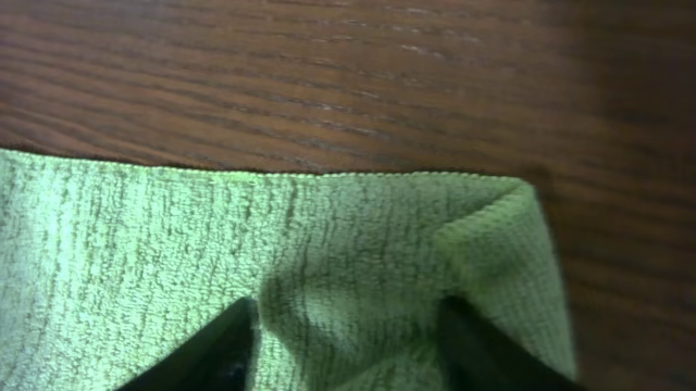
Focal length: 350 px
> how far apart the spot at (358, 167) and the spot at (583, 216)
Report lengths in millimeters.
roughly 61 millimeters
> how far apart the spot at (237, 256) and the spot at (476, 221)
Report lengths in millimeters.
roughly 70 millimeters
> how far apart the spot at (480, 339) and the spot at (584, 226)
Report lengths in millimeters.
roughly 45 millimeters
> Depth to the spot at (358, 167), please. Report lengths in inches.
That's 4.2 inches.
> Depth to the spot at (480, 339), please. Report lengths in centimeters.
7.1 centimeters.
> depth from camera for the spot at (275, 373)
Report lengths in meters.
That's 0.102 meters.
